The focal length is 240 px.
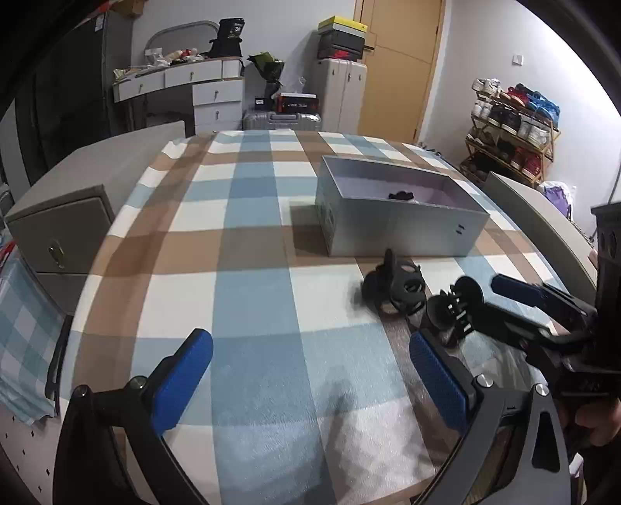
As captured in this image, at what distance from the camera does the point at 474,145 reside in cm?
123.7

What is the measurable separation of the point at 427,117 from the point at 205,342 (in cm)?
274.2

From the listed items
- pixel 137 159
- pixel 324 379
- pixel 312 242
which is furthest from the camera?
pixel 137 159

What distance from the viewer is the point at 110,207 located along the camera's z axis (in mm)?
242

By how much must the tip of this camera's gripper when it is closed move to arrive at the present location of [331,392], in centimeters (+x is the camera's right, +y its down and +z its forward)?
(1.3, 4.5, 0.6)

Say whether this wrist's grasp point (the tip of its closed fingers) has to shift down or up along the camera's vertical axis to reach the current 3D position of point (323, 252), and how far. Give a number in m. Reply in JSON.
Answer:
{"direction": "up", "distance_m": 0.047}

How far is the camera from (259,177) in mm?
331

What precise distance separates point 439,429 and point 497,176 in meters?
0.596

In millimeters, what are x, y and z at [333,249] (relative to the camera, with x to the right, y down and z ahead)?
(20, -15, 217)

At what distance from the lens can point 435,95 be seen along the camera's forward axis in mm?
1751

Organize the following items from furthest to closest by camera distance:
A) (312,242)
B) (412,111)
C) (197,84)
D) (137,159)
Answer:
1. (412,111)
2. (197,84)
3. (137,159)
4. (312,242)

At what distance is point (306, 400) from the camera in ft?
0.431

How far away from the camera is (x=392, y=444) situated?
0.111 metres

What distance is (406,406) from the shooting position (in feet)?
0.428

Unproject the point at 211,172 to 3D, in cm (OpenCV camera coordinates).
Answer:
(-15.8, -14.8, 33.7)

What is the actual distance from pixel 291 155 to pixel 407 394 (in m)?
0.413

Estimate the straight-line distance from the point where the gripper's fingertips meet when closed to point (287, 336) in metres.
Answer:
0.039

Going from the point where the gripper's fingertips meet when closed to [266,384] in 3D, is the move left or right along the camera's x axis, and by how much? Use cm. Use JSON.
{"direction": "left", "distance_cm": 2.8}

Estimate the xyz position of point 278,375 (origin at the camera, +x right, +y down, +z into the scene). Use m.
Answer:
(-0.021, 0.070, 0.142)

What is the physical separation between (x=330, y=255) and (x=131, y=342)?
189mm

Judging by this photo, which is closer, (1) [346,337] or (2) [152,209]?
(1) [346,337]

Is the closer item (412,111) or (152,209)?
(152,209)

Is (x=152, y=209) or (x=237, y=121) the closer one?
(x=152, y=209)

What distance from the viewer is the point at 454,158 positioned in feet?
5.819

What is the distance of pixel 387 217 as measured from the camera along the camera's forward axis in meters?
0.198

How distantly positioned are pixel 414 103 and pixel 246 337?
2620 mm

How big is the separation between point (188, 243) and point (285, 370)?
157 mm
